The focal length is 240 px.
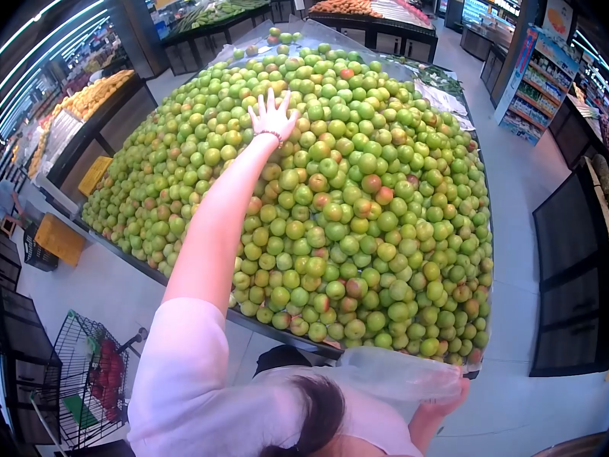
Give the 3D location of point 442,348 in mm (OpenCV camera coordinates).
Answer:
(295, 253, 388)

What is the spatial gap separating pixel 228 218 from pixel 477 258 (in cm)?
54.4

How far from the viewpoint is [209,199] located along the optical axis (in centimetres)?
27.9

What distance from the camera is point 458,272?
424 mm

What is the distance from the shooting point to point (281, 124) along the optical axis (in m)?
0.45

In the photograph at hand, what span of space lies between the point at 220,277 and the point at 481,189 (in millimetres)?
671

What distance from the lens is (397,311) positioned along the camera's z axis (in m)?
0.41

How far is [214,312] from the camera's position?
0.20m

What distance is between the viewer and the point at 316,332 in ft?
1.48

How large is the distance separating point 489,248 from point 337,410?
1.856 ft

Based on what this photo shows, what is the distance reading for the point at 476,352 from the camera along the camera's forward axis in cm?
37.6

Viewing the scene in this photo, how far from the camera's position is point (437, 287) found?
0.40m

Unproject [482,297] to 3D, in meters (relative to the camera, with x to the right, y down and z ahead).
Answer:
(0.422, 0.159, 0.416)

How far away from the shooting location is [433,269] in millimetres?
421

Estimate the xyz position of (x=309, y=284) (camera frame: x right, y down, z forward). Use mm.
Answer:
(11, 114, 467)
